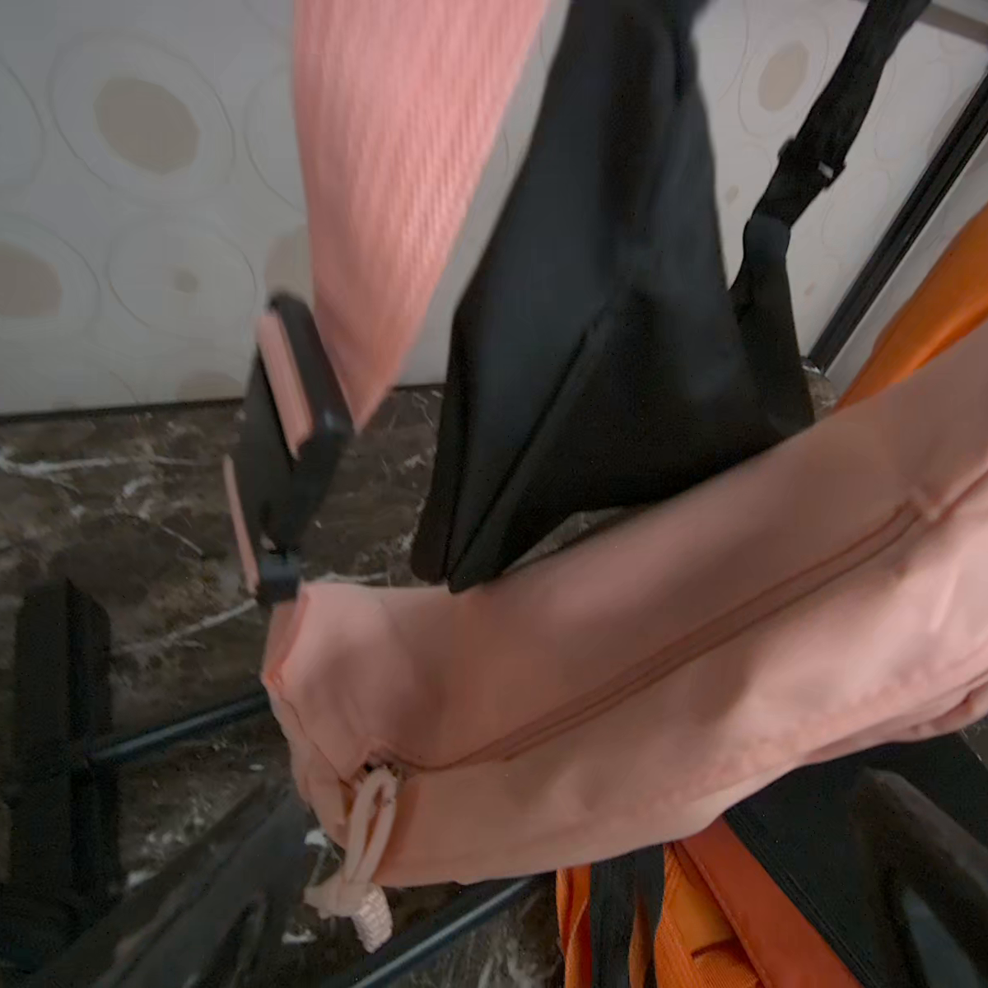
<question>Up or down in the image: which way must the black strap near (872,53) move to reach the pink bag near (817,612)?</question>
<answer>Down.</answer>
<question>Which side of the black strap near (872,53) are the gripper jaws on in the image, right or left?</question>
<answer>Left.</answer>
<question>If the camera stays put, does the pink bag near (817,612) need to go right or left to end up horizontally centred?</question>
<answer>Left.</answer>
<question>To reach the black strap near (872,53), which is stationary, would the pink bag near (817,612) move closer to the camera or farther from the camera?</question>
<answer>Farther.</answer>
